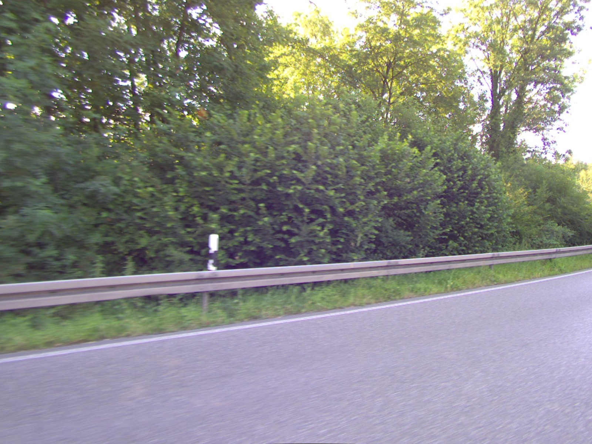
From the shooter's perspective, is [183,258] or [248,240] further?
[248,240]

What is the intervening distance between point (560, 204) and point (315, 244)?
1902 cm

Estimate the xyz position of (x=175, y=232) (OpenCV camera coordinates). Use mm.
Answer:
(-2349, 198, 7232)

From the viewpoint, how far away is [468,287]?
8250mm

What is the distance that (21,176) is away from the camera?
20.2ft

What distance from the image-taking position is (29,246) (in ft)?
19.7

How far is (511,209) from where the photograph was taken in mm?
15120

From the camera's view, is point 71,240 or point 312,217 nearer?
point 71,240

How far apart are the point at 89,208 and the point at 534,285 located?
9.84 meters

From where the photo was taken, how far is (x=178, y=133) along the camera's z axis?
26.3 ft

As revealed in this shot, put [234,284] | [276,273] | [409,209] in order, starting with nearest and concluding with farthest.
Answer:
[234,284]
[276,273]
[409,209]

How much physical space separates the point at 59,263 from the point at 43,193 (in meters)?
1.18

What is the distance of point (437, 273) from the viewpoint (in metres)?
9.19

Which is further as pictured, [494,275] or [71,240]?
[494,275]

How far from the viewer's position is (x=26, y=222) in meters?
5.88

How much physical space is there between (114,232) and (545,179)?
19.9 meters

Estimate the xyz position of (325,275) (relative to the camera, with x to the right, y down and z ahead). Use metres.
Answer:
(0.56, 0.98, 6.91)

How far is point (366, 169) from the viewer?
10375 mm

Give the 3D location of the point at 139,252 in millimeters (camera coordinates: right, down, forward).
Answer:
(-3137, 583, 7482)

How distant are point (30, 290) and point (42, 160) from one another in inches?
115

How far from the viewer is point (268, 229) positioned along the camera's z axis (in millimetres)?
7575

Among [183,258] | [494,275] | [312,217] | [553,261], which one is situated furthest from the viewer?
[553,261]

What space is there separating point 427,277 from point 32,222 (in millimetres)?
7587
